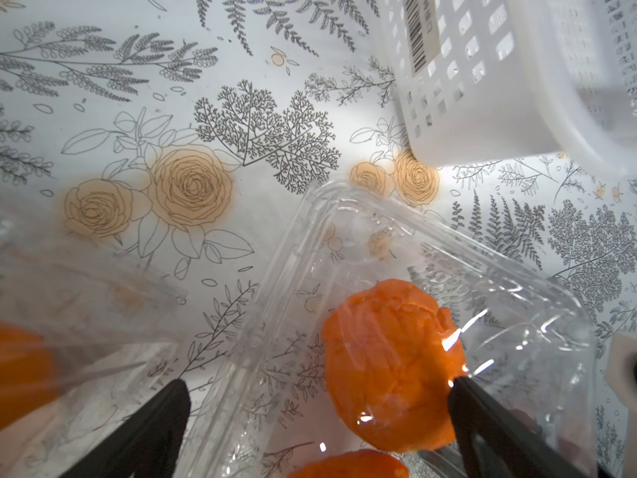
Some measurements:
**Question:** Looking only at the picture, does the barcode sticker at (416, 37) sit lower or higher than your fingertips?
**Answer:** higher

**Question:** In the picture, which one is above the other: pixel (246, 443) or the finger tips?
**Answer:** the finger tips

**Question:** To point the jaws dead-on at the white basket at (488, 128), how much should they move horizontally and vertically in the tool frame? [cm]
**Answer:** right by 7.6 / up by 7.4

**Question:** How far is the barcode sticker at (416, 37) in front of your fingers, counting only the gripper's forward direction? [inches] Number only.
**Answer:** 4.5

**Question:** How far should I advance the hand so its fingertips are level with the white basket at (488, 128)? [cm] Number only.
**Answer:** 6.4

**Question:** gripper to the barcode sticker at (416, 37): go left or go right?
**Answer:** right

